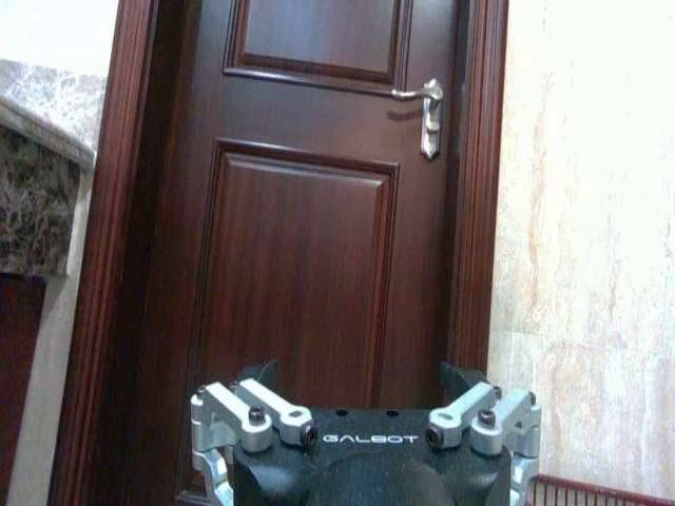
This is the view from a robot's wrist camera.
Query: How far from the camera would you say pixel (56, 309) is, in m?
Result: Roughly 0.673 m.
Query: Say the depth of pixel (271, 327). Give it in m.
Result: About 0.771 m.
Query: Which is further off, pixel (151, 194) or pixel (593, 463)?
Result: The farther one is pixel (151, 194).
Query: Quick one: depth of pixel (516, 241), in m?
Result: 0.675 m or so.
Query: What's the depth of pixel (190, 260) in this frame, in m?
Result: I'd say 0.783 m.
Query: is pixel (120, 400) closer than 2 m to the camera
Result: Yes.
